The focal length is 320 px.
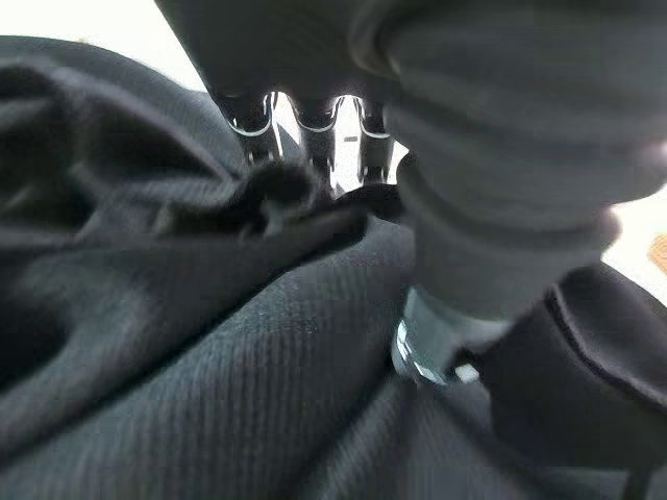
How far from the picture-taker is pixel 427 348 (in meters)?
0.080

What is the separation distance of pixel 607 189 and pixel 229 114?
0.281ft

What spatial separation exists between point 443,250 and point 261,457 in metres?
0.055

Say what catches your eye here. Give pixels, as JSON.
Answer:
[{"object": "black garment", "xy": [207, 343]}]

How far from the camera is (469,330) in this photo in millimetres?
74

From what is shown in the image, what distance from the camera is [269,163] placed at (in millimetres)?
103

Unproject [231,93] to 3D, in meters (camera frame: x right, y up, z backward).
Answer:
(-0.024, 0.040, -0.074)

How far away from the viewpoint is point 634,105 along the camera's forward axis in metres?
0.037

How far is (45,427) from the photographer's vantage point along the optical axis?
0.068 m

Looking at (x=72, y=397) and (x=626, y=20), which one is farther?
(x=72, y=397)

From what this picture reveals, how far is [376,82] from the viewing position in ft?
0.197

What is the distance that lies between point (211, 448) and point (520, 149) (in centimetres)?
7.3

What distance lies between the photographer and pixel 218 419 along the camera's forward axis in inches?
2.56

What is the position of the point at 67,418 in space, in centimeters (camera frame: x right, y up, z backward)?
(-5.8, -3.2, -7.0)

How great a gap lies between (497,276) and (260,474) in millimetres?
61

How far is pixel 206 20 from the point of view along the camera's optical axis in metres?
0.056

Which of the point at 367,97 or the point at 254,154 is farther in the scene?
the point at 254,154
